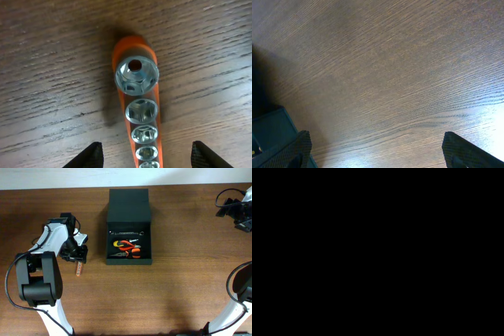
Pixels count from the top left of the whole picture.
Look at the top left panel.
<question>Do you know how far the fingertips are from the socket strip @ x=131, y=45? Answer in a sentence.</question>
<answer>The gap between the jaw tips and the socket strip @ x=131, y=45 is about 5.6 centimeters.</answer>
